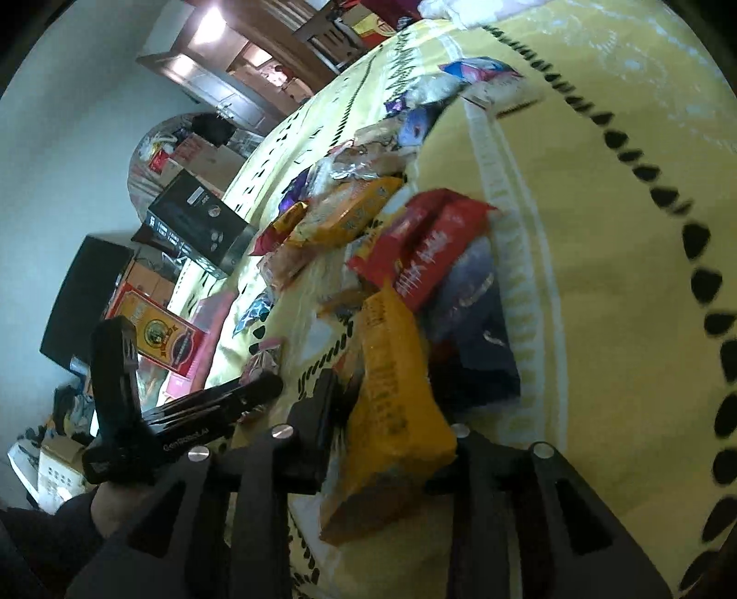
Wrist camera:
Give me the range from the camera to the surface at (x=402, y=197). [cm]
20.7 cm
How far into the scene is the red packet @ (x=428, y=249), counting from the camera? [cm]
14.2 cm
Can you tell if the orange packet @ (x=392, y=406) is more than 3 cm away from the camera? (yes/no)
yes
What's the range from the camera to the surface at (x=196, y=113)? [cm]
170.5 cm
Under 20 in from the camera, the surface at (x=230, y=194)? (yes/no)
no
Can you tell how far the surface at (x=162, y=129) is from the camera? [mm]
1386 mm
